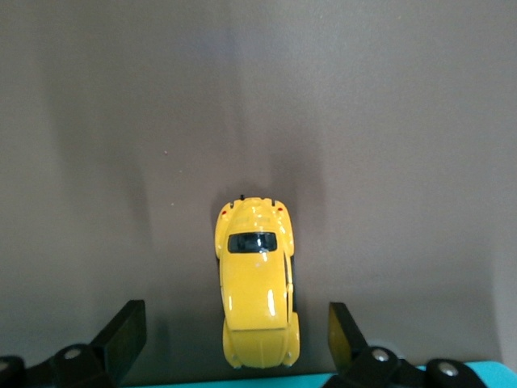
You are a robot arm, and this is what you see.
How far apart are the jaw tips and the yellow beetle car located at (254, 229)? 0.042 meters
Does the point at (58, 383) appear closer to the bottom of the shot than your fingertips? yes
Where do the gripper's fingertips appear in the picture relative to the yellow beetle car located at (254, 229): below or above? below
